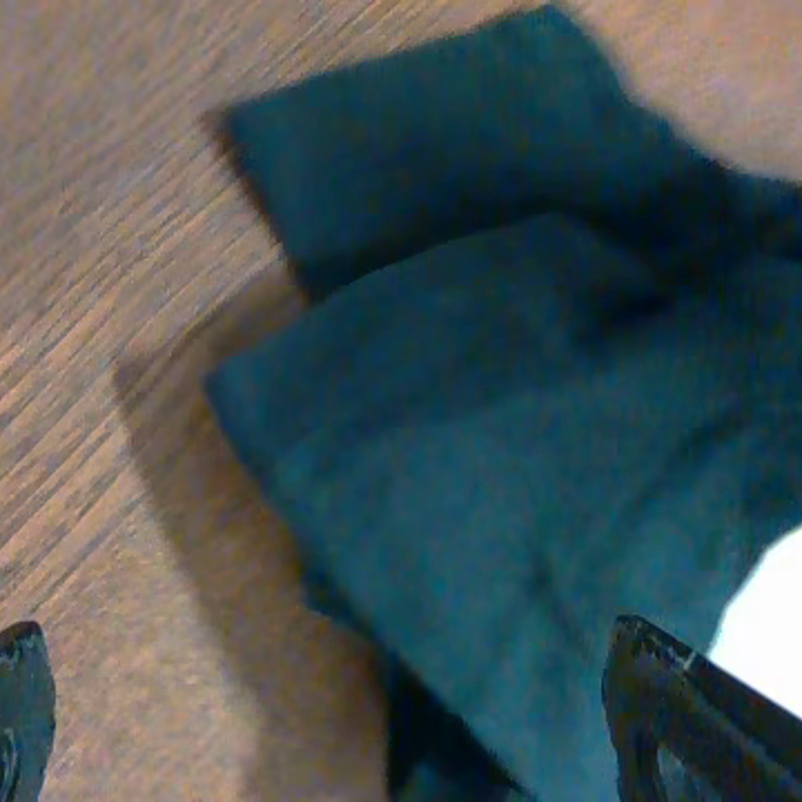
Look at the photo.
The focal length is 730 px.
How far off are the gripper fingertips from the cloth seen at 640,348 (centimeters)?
14.0cm
